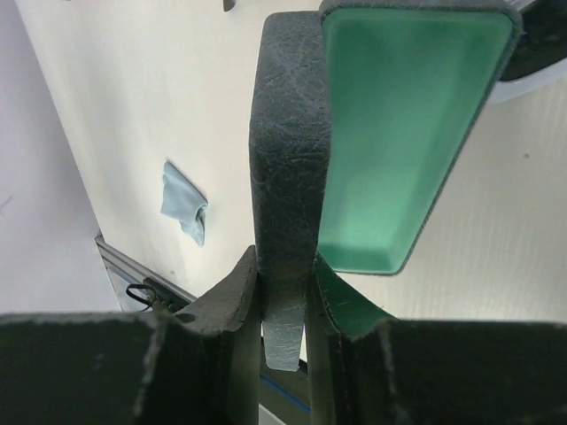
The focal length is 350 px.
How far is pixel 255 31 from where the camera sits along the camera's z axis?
245 millimetres

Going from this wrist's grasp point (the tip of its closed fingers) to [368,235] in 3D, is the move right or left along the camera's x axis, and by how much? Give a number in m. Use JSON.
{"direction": "right", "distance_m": 0.041}

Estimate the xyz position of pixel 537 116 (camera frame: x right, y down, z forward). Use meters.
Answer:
(0.112, -0.044, 0.154)

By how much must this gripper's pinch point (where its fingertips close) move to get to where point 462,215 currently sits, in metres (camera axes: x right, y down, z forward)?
(0.099, -0.016, 0.044)

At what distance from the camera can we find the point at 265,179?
8.0 centimetres

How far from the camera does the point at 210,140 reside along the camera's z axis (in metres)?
0.330

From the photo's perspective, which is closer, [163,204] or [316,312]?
[316,312]

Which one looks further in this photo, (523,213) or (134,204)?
(134,204)

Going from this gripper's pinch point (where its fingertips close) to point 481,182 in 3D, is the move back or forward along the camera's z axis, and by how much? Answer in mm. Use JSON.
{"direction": "forward", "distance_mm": 30}

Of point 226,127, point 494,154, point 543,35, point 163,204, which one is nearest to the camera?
point 543,35

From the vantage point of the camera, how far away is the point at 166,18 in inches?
12.06

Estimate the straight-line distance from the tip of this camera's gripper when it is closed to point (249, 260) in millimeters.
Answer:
31

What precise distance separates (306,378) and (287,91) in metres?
0.356

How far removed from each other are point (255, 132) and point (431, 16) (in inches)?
2.73

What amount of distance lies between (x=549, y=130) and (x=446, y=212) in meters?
0.064

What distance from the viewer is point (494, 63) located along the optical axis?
0.110m

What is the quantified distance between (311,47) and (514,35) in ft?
0.216

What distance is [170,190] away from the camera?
40.4 centimetres

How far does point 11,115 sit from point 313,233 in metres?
0.671

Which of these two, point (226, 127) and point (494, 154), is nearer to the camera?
point (494, 154)

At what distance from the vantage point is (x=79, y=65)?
46.5 cm

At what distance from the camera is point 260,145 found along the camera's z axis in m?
0.074

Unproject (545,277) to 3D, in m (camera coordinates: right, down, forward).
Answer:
(0.132, 0.032, 0.176)

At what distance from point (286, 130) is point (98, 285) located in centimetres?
78.8

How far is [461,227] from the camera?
0.196 m

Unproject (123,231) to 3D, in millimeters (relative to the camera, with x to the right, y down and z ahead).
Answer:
(-287, 29, 603)

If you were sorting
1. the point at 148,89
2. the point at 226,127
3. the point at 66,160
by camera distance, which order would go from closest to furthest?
the point at 226,127
the point at 148,89
the point at 66,160
